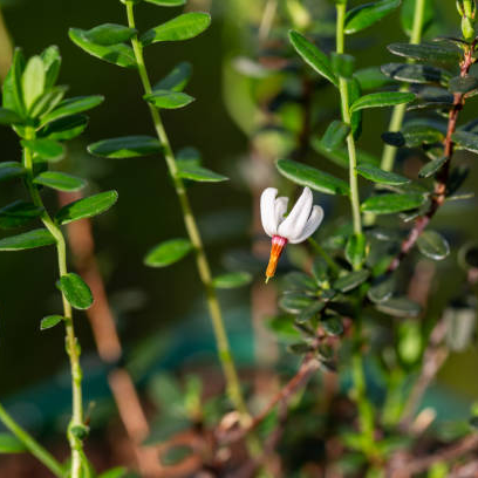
Input: the depth at the green leaf at (127, 147) (m)?
Output: ~0.150 m
Input: How long is the green leaf at (127, 147) in reality (m)?
Output: ~0.011 m
Input: Tell me how far into the scene the reflexed white petal at (296, 217) sits, measured from the camera. Use m.
Output: ~0.145 m
Input: Depth to the leafy stem at (66, 313), please. Use m.
Output: ~0.149 m
Input: In three-dimensional space, how far apart are the reflexed white petal at (296, 217) and the leafy stem at (66, 313) (m)?
Output: ~0.037 m
